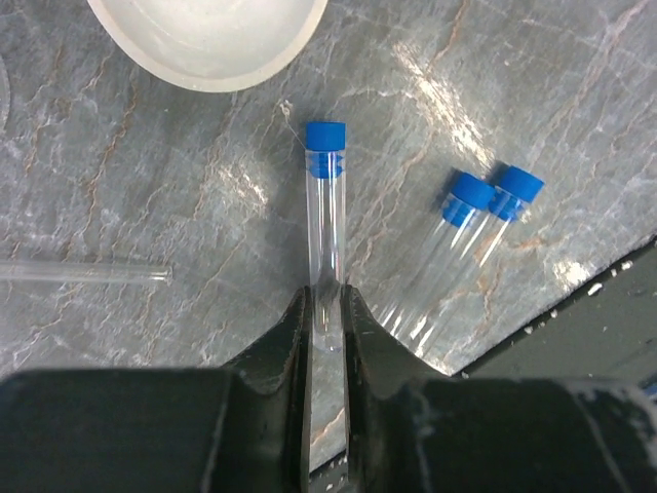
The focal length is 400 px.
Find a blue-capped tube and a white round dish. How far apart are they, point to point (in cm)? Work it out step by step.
Blue-capped tube: at (324, 136), depth ≈ 12.3 cm
White round dish: at (201, 45), depth ≈ 10.9 cm
Offset across the image ≈ 4.0 cm
Depth offset = 12.3 - 10.9 = 1.4 cm
Straight-line distance = sqrt(offset across the image^2 + depth offset^2) = sqrt(4.0^2 + 1.4^2) = 4.2 cm
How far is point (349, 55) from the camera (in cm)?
12.7
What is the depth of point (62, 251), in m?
0.147
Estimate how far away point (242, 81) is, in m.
0.108
